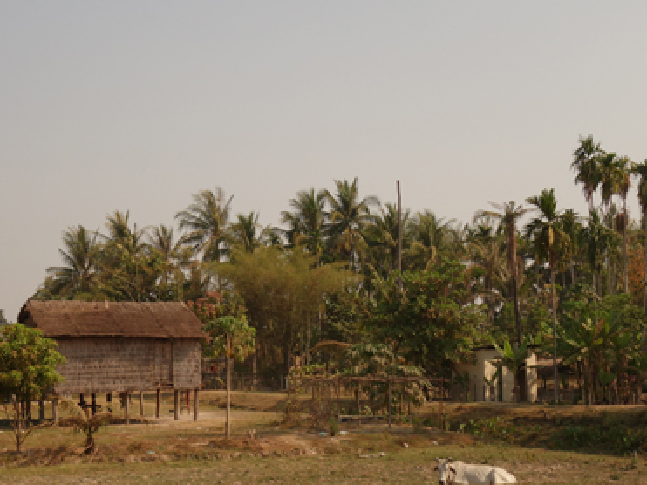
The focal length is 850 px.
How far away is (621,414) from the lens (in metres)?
24.4

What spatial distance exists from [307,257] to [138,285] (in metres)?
9.74

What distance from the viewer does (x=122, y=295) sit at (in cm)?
4767

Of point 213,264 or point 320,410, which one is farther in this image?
point 213,264

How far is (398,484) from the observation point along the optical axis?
16.8m

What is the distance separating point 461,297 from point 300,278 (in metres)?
9.65

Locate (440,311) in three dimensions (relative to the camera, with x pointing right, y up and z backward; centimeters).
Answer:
(438, -265, -3275)

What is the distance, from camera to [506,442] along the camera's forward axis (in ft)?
80.6

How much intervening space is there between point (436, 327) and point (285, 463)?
46.0ft

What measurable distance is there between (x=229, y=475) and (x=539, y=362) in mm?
18053

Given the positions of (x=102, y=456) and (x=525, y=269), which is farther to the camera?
(x=525, y=269)

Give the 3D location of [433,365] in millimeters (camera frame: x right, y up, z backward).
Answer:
(4205, -4797, -33299)

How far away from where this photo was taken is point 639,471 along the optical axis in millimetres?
18986

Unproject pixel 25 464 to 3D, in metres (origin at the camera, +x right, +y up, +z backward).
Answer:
(-7.01, -5.22, -19.20)

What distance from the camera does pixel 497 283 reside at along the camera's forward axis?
4889cm

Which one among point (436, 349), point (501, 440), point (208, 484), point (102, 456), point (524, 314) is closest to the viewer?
point (208, 484)

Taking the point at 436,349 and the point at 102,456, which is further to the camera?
the point at 436,349

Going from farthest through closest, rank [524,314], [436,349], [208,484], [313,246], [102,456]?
[313,246] > [524,314] > [436,349] > [102,456] > [208,484]

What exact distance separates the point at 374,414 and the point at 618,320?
29.5 ft

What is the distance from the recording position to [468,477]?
16705mm

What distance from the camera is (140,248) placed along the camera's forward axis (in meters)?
50.9

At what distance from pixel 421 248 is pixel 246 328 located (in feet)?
38.9

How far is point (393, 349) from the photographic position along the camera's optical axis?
32941 mm
